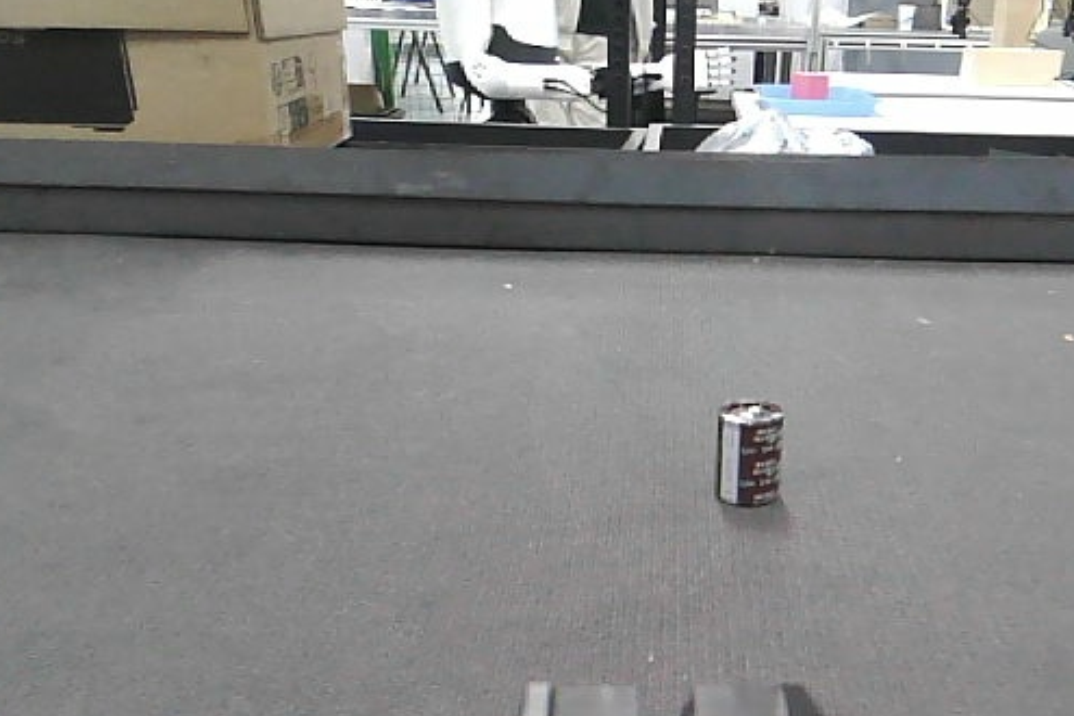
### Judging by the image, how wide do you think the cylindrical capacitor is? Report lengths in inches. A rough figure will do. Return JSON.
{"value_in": 1}

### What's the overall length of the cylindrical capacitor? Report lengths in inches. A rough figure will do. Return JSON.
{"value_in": 2}

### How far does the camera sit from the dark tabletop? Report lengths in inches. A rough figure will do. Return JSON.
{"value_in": 18}

